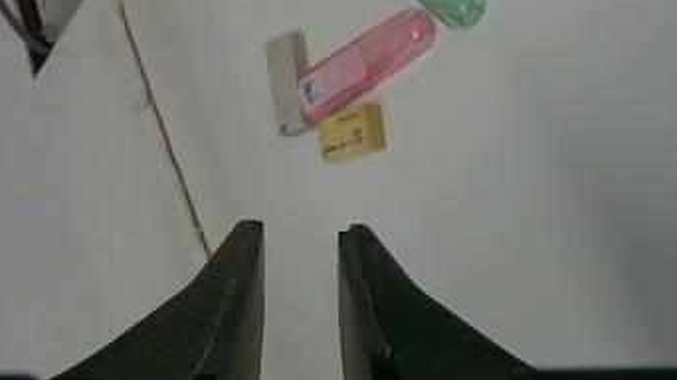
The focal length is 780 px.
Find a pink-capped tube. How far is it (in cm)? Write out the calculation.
Location: (341, 80)
Edge pixels: (352, 42), (379, 83)
Size in pixels = sqrt((379 - 352)**2 + (83 - 42)**2) = 49 px
Physical size ~ 2.5 cm
Depth = focal length * physical size / size in pixels = 780 * 2.5 / 49 = 39.8 cm
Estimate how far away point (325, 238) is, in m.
0.407
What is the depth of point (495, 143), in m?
0.339
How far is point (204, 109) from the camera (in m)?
0.491
